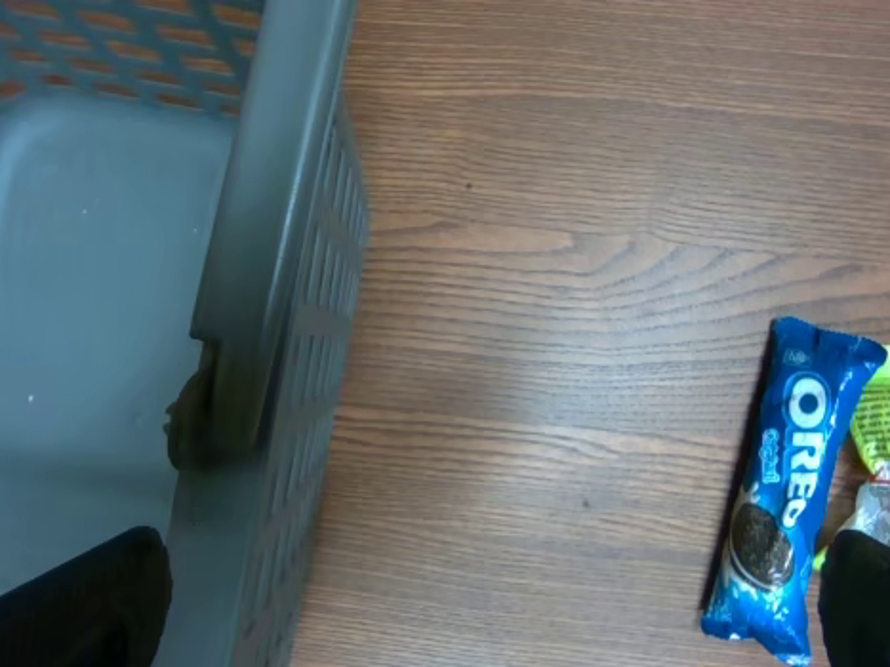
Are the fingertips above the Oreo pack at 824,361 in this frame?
No.

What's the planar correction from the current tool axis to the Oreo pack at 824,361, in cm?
It's 20.0 centimeters to the right and 9.7 centimeters down in the gripper's frame.

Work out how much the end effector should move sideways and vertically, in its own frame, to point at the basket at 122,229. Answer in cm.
The alignment correction needed for the basket at 122,229 in the end effector's frame is 22.6 centimeters to the left and 3.2 centimeters down.

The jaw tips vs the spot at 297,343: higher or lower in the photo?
In the photo, the jaw tips appear lower than the spot at 297,343.

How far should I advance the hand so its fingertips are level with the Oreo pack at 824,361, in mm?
That'd be 253 millimeters.

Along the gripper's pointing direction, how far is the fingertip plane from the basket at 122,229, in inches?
11.9 inches ahead.

